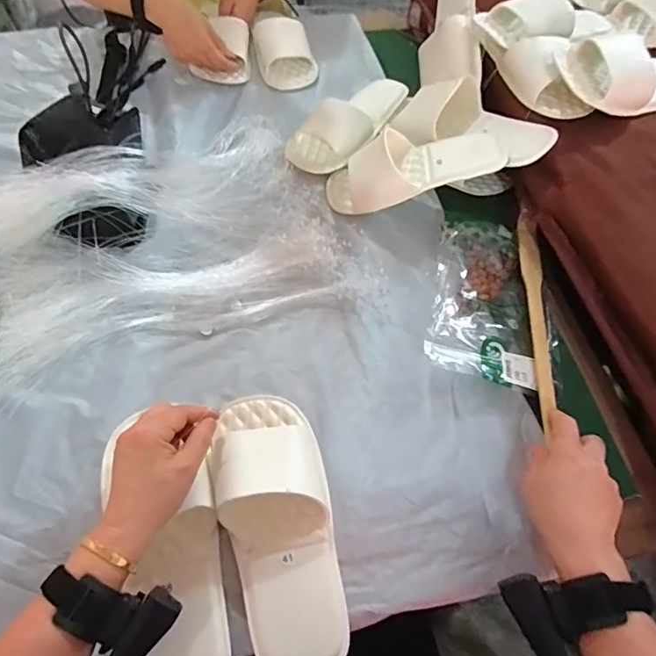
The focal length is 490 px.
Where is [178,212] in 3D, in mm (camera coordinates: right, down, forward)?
(-193, -148, 630)

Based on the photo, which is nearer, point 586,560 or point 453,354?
point 586,560

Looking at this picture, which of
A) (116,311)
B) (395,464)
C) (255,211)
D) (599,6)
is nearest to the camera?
(395,464)

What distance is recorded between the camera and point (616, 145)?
625 millimetres

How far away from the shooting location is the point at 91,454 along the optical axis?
0.501 meters

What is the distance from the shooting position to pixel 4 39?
0.842 m

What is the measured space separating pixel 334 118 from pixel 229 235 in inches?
9.47

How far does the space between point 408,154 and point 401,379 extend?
31.6 cm

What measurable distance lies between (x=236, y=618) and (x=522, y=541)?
0.281m

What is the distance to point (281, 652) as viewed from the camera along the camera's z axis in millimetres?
412

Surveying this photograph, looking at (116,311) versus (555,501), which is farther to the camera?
(116,311)

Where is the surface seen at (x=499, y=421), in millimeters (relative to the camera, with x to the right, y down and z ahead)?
(187, 103, 544)

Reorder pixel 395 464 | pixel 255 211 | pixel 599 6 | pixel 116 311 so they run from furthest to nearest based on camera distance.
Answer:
pixel 599 6 → pixel 255 211 → pixel 116 311 → pixel 395 464

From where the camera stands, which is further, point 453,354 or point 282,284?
point 282,284

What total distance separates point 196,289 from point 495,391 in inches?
14.47

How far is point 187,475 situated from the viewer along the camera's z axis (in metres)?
0.409

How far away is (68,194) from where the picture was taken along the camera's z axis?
0.577 metres

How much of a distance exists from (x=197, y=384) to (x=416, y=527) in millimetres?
273

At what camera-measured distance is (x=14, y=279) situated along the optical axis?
0.574 metres

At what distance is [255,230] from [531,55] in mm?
426

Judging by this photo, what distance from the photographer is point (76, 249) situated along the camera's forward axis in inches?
23.34

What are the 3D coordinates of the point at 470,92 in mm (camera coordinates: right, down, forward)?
(193, -320, 678)

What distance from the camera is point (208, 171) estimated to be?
662 millimetres
